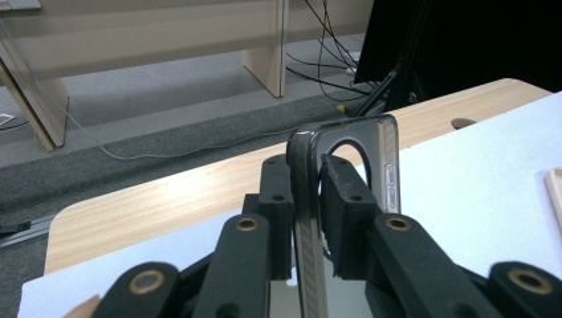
Q: Locate the grey phone case and estimate the distance from the camera (mm).
A: x=373, y=154, 131mm
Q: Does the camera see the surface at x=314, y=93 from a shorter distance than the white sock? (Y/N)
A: I can't answer that: there isn't a white sock in the photo.
Q: dist the surface at x=182, y=106 to the surface at x=188, y=155? Tell me briefly.
A: Best guess: 469mm.
Q: In three-dimensional space, how far apart are the surface at x=69, y=58 and the surface at x=252, y=232? Tell me briefly.
A: 1526mm or so.
